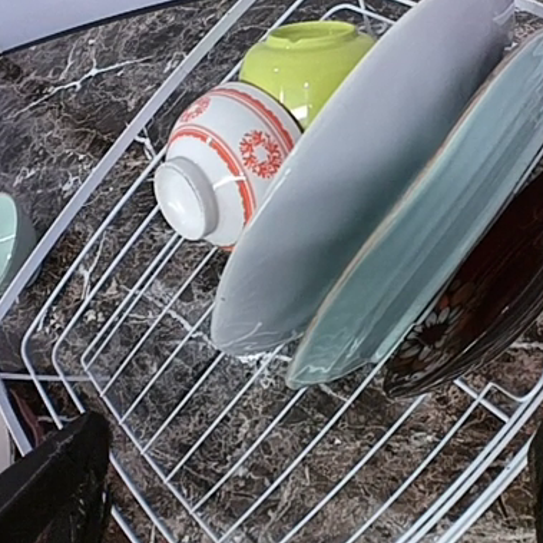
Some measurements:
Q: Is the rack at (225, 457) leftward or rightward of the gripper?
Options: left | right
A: left
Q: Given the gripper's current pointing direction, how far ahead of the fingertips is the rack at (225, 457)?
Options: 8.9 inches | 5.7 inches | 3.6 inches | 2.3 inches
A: 5.7 inches
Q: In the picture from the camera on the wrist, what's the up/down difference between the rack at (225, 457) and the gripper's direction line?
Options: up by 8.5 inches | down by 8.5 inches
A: down by 8.5 inches
